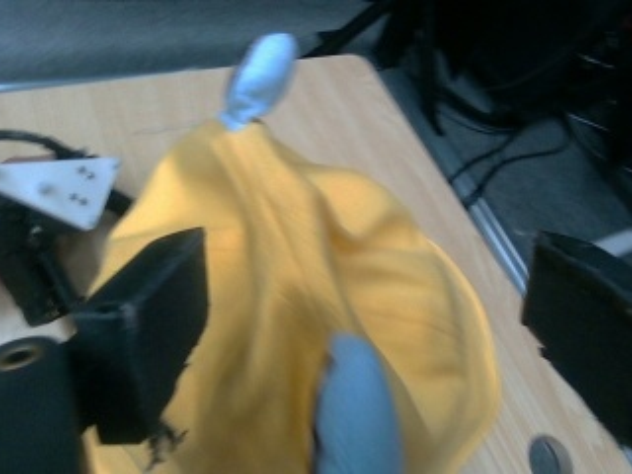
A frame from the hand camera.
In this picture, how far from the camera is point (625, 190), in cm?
163.5 cm

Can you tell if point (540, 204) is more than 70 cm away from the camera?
Yes

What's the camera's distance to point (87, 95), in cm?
46.4 cm

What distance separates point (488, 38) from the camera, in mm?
1524 mm

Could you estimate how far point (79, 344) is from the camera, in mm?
66 mm

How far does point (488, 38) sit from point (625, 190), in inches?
31.3 in

